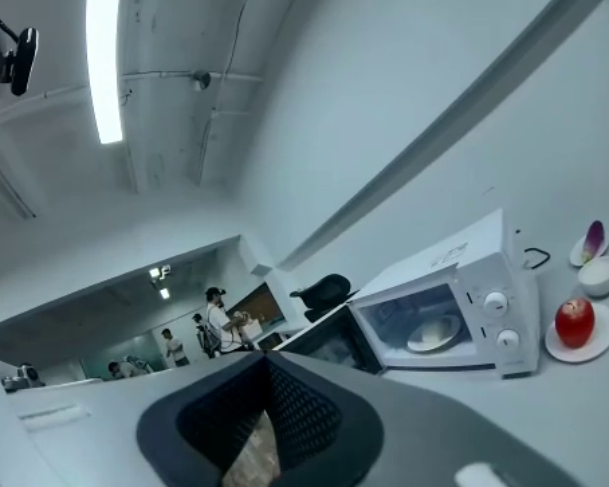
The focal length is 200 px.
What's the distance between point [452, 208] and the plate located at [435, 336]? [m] about 1.06m
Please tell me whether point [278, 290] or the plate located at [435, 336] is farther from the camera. point [278, 290]
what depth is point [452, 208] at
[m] about 1.20m
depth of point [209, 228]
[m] about 2.54m
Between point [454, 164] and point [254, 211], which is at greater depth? point [254, 211]
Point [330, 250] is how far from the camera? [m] about 2.10m
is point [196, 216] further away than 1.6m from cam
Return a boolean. true
